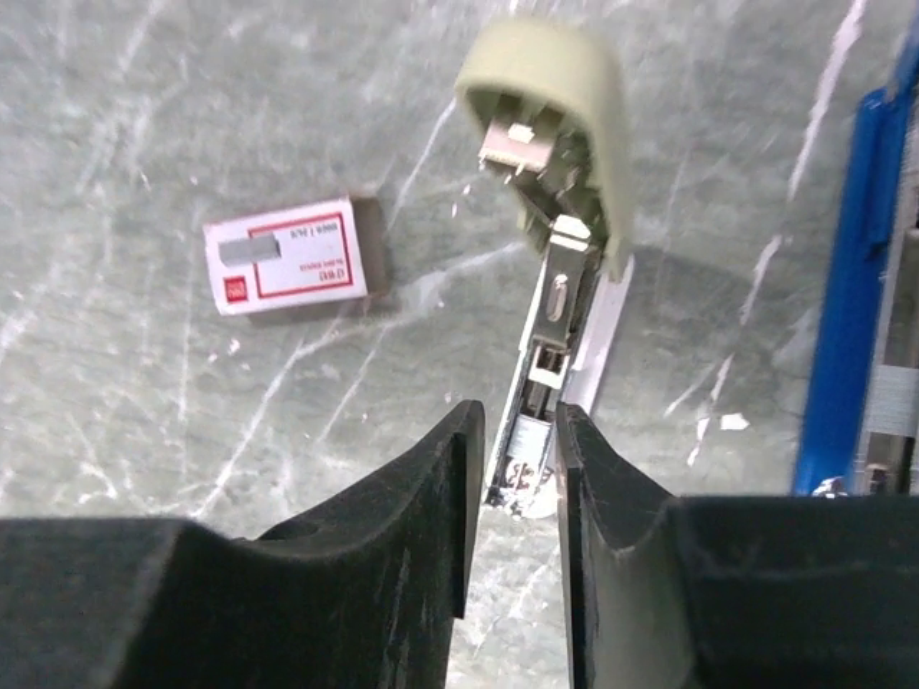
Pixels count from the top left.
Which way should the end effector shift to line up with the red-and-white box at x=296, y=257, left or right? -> Left.
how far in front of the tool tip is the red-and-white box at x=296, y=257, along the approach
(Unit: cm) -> 9.3 centimetres.
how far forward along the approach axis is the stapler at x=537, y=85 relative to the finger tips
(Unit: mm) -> 17 millimetres.
